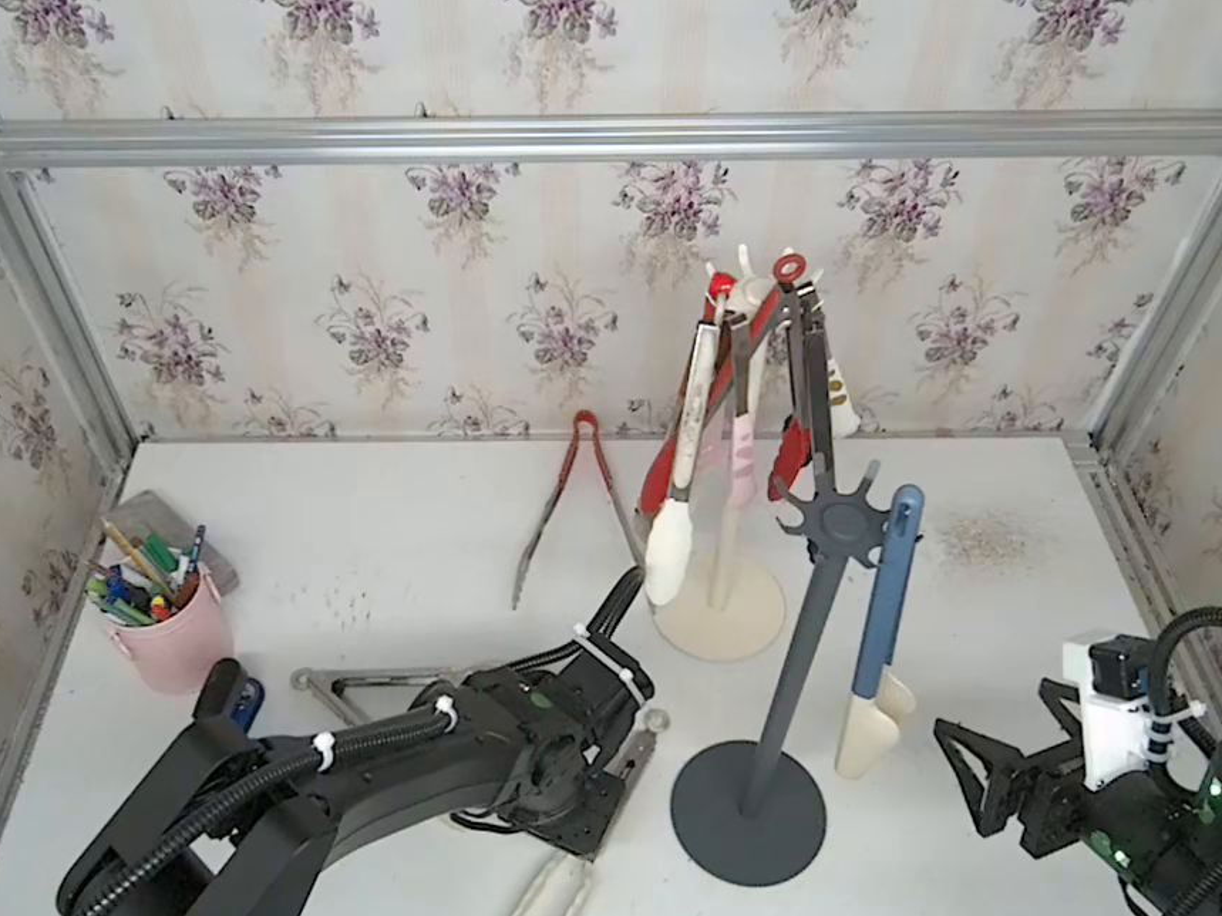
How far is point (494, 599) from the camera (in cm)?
109.5
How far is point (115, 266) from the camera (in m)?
1.087
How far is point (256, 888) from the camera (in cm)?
46.3
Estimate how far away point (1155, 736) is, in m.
0.604
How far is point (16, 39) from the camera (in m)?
0.907
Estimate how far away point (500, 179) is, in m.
1.037
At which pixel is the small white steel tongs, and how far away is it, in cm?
(842, 423), 87.4 cm
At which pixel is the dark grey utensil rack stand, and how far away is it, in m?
(748, 814), 0.927 m
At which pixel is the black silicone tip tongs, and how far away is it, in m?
(805, 332), 0.772 m
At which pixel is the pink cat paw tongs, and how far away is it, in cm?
(739, 387), 77.4 cm
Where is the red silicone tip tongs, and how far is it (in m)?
(793, 447), 0.890 m
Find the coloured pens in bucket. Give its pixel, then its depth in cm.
(147, 579), 97.7 cm
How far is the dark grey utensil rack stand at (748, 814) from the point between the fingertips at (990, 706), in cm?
27.2
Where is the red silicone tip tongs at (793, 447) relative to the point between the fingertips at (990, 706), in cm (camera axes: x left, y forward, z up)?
10.8, 15.8, 19.6
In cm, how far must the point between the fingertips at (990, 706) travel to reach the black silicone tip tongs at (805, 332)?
30.0
